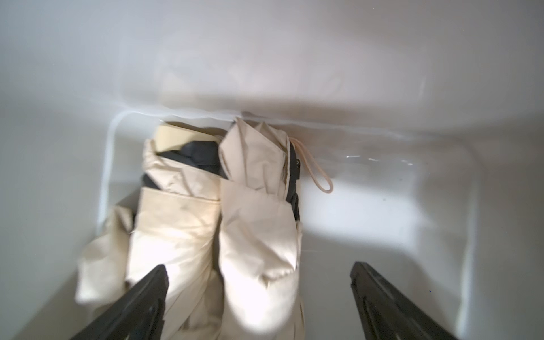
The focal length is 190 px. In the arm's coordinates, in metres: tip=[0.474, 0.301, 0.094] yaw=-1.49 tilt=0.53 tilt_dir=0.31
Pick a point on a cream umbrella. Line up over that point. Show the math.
Cream umbrella: pixel (258, 229)
Going straight down, the gripper lands at: (270, 257)
Gap right in the image: about -0.008 m
Gap up in the image: about 0.016 m
Image right, in the arm's axes = (cos(yaw), sin(yaw)) = (cos(-1.49), sin(-1.49)) = (0.081, -0.997)
Image up, in the arm's axes = (-sin(yaw), cos(yaw)) = (0.997, 0.081)
Move = gap right * image right + gap up * image up = -0.008 * (0.081, -0.997) + 0.016 * (0.997, 0.081) = (0.015, 0.009) m
New position = tip + move = (0.474, 0.301) + (0.015, 0.009) = (0.489, 0.310) m
Distance to move = sqrt(0.015^2 + 0.009^2) = 0.017 m
Lined up before the move (within 0.02 m)? 0.017 < 0.02, so yes
